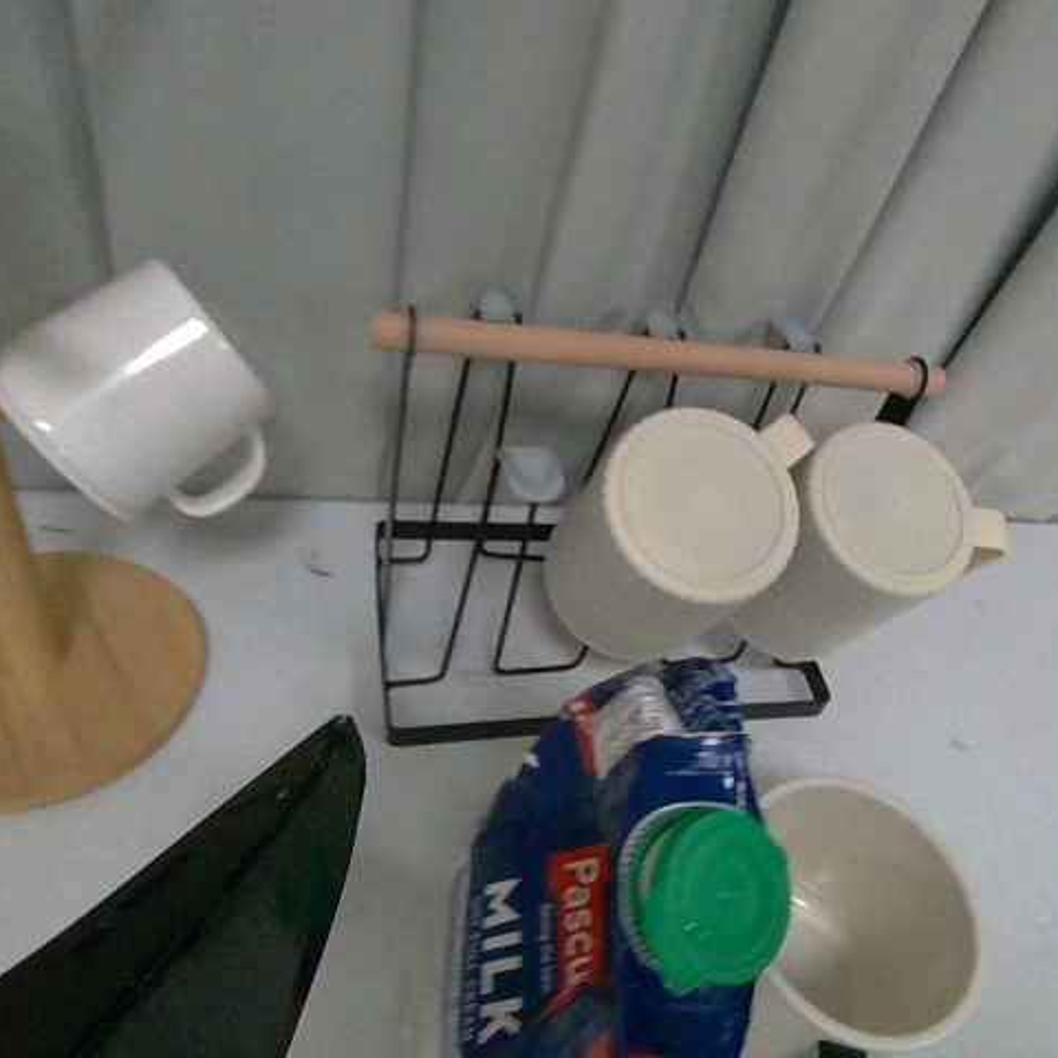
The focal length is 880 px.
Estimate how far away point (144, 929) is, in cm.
6.7
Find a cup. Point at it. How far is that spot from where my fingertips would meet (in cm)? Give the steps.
Where the fingertips would meet: at (705, 728), depth: about 10.2 cm
Cup: at (126, 386), depth: about 28.0 cm
Ahead = object depth - fingertip depth = 28.0 - 10.2 = 17.8 cm
Right of the fingertips: about -16.9 cm
Down from the fingertips: about -7.1 cm
Total distance = sqrt(ahead^2 + right^2 + down^2) = sqrt(17.8^2 + (-16.9)^2 + (-7.1)^2) = 25.6 cm
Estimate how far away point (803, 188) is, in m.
0.37
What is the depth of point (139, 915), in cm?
6.8
